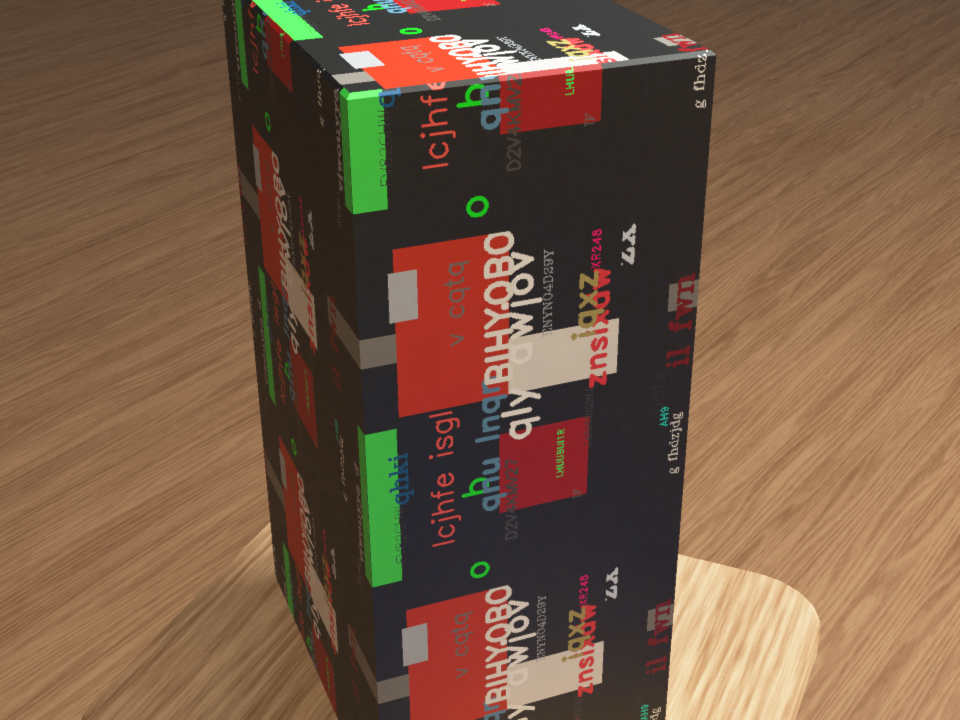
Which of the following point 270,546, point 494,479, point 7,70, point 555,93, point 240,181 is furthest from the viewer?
point 7,70

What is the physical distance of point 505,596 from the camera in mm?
272

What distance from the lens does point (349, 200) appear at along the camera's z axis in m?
0.22

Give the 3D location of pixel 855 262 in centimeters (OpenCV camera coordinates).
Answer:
(29.6, -7.7, 108.9)

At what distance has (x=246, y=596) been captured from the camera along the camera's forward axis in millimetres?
357

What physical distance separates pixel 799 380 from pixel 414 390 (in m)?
0.71

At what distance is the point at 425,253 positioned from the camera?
0.23 metres

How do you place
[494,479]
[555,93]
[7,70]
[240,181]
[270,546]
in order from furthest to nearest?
[7,70]
[270,546]
[240,181]
[494,479]
[555,93]

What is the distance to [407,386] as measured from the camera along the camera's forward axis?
0.792ft

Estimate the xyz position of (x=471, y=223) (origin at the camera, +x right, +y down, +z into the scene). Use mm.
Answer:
(-1, -23, 232)

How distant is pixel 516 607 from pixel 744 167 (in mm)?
1059

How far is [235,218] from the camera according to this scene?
1.18 metres

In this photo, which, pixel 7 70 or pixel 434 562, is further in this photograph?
pixel 7 70

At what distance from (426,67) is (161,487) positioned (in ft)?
2.04

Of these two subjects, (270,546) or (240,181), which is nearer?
(240,181)

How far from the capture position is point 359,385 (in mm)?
239

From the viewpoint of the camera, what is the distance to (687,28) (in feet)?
5.64

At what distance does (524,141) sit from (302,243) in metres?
0.05

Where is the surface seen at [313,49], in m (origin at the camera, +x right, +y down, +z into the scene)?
(-0.029, -0.053, 0.237)

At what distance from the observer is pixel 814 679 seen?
0.66 m

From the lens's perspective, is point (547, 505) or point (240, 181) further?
point (240, 181)

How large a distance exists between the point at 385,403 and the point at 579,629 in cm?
7.3

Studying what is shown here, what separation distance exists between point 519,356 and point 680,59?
0.06m
